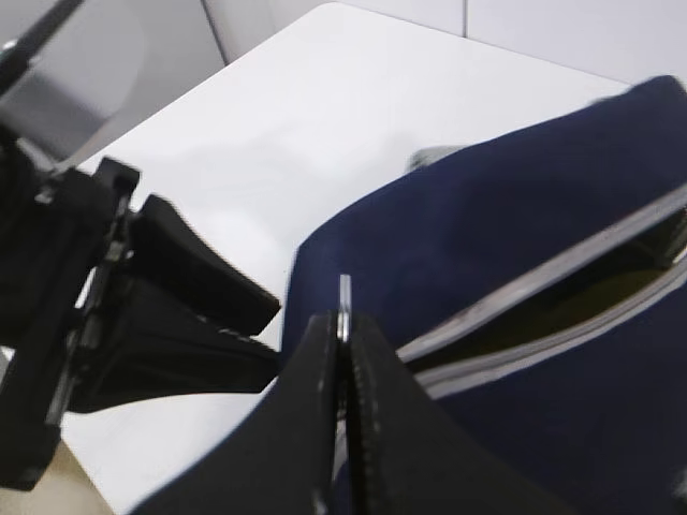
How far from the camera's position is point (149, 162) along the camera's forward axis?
0.649 meters

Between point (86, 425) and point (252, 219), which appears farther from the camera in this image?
point (252, 219)

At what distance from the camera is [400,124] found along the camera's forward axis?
60.5 centimetres

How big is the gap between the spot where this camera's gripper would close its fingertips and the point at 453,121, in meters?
0.509

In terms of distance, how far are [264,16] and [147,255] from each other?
2.940 feet

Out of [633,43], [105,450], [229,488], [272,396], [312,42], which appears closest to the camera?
[229,488]

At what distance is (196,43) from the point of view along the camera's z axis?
1.152m

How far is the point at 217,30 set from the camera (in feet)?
3.839

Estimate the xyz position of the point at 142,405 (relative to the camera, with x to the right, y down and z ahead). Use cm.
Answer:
(-16.0, 13.2, 41.8)

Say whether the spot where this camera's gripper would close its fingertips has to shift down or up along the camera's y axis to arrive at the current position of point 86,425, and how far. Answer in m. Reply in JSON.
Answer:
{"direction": "down", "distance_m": 0.121}

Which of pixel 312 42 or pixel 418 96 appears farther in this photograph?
pixel 312 42

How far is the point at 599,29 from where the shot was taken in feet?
1.838

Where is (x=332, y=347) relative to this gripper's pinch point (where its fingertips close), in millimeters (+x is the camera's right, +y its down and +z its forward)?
(-1, -5, -22)

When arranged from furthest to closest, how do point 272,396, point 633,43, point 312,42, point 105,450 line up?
point 312,42 > point 633,43 > point 105,450 > point 272,396

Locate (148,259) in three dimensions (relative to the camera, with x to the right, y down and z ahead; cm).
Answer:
(-8.0, 0.9, 21.5)

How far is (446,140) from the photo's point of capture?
22.54 inches

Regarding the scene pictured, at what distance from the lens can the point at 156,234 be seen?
0.210 meters

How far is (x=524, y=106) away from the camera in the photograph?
22.98 inches

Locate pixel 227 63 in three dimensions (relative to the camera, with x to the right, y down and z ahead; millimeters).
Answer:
(-277, -405, 1232)

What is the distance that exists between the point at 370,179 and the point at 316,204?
6.4 centimetres

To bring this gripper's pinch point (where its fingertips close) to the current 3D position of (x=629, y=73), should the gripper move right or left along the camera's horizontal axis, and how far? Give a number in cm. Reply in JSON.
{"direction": "right", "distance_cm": 30.5}

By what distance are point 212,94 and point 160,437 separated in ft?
1.580

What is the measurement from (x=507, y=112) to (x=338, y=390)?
0.542 m

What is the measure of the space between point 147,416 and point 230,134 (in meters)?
0.364

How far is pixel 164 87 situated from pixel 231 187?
26.20 inches

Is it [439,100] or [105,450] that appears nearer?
[105,450]

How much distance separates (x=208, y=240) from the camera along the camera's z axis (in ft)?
1.757
